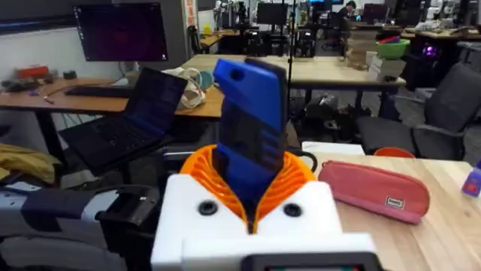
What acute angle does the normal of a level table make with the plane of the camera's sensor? 26 deg
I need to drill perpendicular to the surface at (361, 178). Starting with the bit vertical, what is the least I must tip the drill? 68 deg
